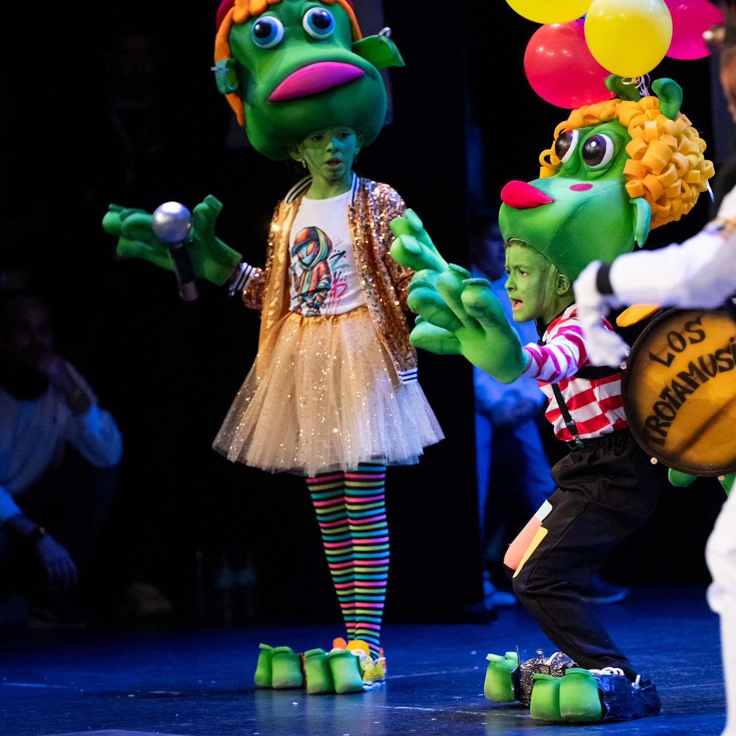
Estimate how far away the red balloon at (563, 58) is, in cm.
690.2
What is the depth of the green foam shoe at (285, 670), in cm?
748.0
